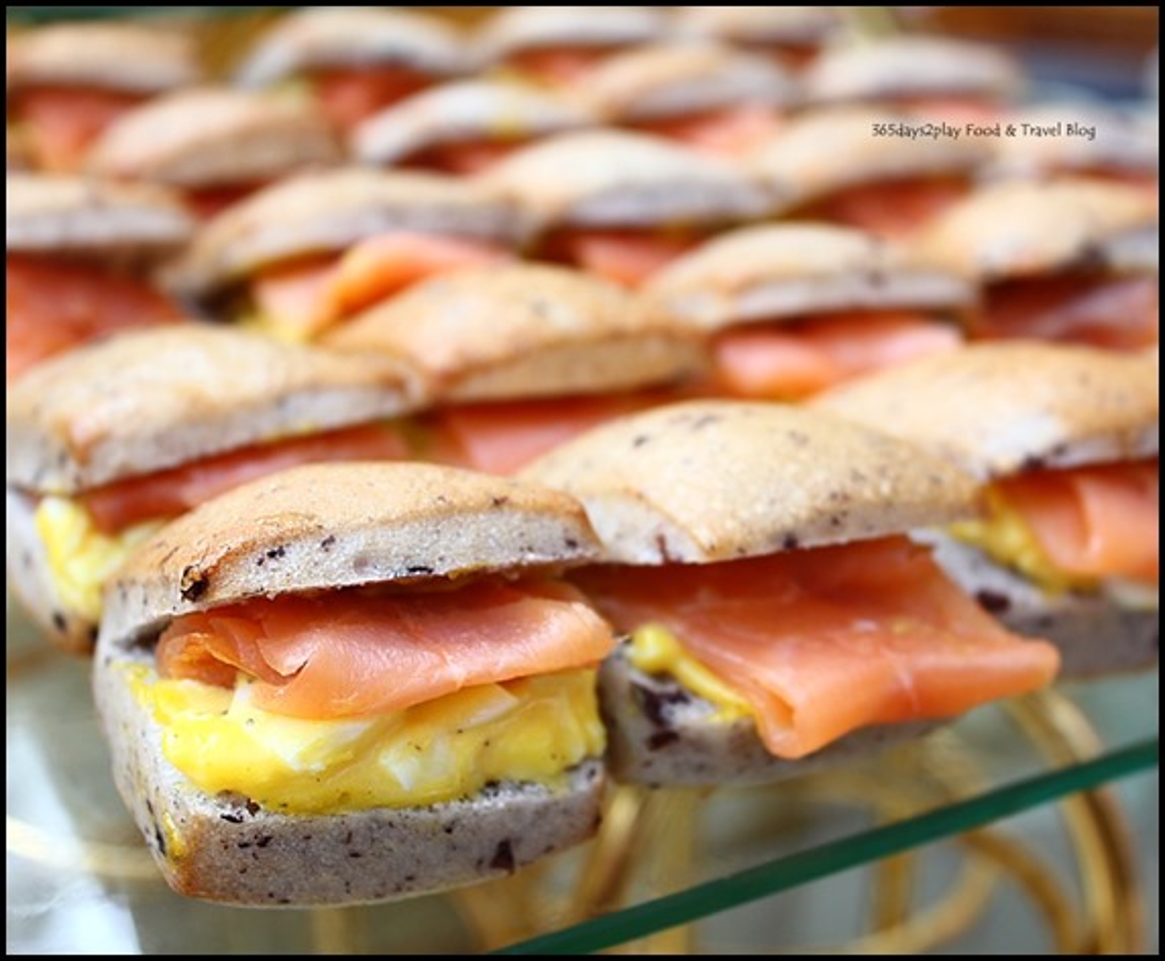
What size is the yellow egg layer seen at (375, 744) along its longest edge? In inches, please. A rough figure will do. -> Around 2 in.
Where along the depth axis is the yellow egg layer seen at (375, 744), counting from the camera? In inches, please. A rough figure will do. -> Around 10 in.
